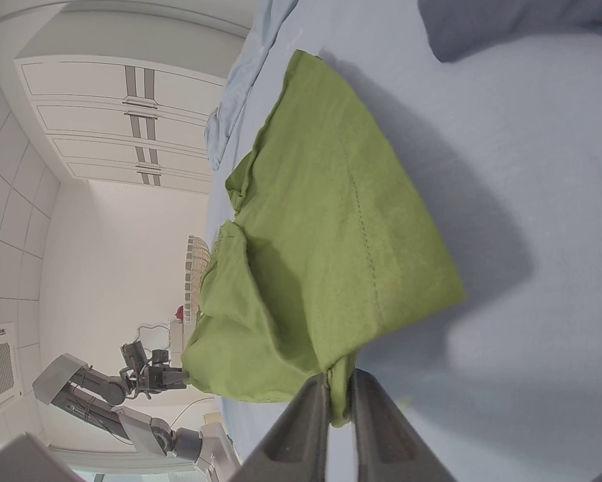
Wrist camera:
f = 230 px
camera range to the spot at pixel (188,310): 57 centimetres
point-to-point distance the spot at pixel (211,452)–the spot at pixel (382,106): 69 centimetres
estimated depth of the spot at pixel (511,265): 5 centimetres
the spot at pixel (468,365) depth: 5 centimetres
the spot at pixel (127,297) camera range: 241 centimetres
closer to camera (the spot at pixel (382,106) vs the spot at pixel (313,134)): the spot at pixel (382,106)
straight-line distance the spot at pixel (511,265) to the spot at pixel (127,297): 331 centimetres
